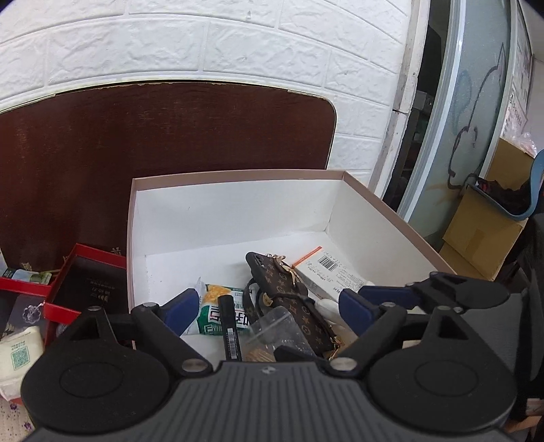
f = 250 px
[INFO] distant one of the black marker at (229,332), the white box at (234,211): The white box
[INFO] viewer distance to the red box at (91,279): 23.2 cm
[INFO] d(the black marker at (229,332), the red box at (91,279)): 16.8 cm
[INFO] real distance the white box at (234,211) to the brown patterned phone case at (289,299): 13.6 cm
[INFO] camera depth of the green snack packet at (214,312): 24.2 cm
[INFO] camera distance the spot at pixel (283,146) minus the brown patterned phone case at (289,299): 6.0 cm
